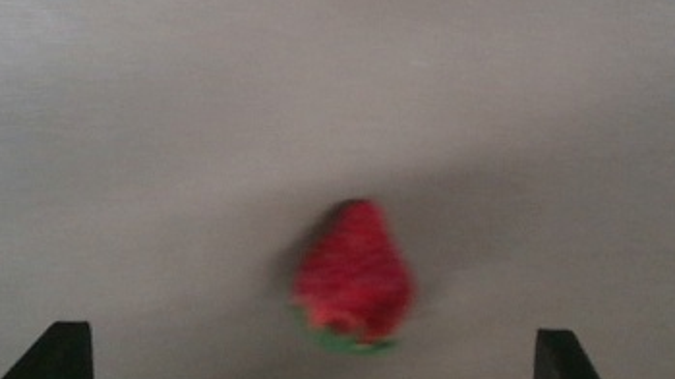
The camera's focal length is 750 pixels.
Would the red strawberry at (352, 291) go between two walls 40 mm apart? yes
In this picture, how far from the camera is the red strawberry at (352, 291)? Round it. about 0.19 m
